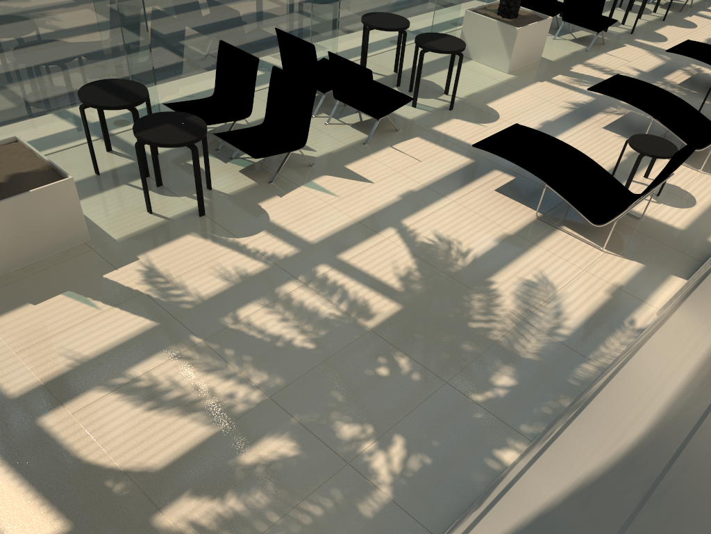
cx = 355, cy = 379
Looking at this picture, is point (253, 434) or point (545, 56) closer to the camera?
point (253, 434)

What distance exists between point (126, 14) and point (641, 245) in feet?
19.5

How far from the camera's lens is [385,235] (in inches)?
242

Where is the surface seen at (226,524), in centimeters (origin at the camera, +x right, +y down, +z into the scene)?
(-81, 91, 381)

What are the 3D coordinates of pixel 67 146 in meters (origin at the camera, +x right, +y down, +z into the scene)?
(-3.23, -2.61, 6.79)

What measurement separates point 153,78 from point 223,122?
0.84 metres

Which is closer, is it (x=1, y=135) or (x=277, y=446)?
(x=277, y=446)

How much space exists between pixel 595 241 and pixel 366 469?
3.91 metres

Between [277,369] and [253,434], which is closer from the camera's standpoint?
[253,434]

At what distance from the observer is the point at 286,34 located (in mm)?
7457

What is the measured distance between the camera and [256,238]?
5.94 meters

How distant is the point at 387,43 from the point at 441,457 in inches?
314

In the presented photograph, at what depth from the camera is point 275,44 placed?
26.5ft

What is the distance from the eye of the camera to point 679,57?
424 inches

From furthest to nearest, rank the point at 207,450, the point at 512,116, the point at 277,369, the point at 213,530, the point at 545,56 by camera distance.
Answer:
the point at 545,56 > the point at 512,116 > the point at 277,369 > the point at 207,450 > the point at 213,530

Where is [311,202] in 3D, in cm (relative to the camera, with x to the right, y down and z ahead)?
(-47, -189, 646)

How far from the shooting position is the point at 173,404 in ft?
14.5

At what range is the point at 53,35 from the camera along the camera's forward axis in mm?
6066

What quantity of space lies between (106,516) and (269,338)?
1.89 m

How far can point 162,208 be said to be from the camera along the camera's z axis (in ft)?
20.2

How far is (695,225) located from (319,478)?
5445 mm

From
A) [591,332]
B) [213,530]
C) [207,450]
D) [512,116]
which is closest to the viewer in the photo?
[213,530]

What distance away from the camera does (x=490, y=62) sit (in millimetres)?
9611
